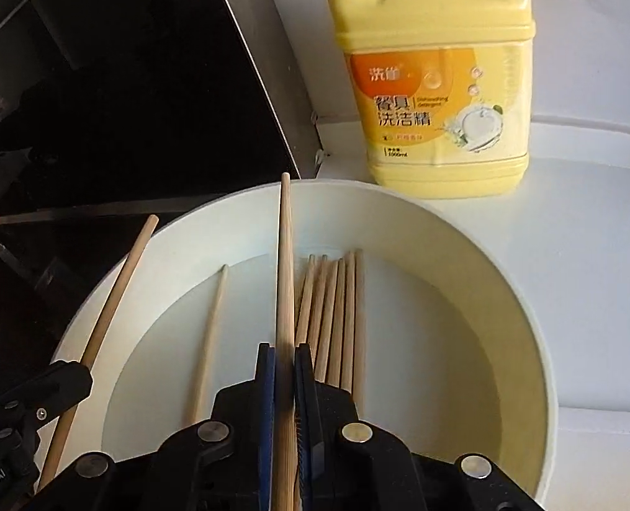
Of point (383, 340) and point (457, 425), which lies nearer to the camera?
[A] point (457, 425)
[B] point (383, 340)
A
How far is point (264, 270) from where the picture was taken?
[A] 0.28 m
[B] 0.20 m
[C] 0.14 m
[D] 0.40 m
A
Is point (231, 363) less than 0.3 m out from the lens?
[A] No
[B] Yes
B
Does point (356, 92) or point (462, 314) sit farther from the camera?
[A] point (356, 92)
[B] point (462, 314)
A
